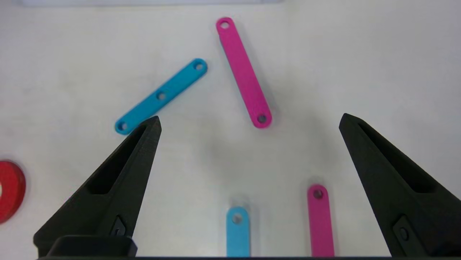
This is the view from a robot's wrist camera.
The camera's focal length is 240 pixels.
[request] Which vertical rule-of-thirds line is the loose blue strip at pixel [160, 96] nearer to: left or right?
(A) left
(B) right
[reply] A
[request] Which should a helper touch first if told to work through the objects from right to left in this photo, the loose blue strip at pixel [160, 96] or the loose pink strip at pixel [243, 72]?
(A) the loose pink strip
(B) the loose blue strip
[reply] A
